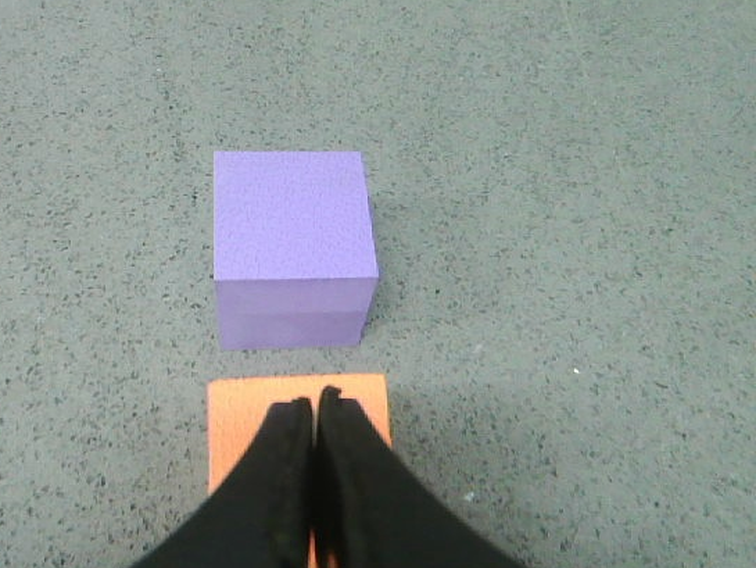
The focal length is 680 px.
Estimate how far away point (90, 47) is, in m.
0.382
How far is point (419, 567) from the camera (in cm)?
6.8
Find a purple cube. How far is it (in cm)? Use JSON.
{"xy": [294, 259], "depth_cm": 25.0}
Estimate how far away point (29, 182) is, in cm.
33.3
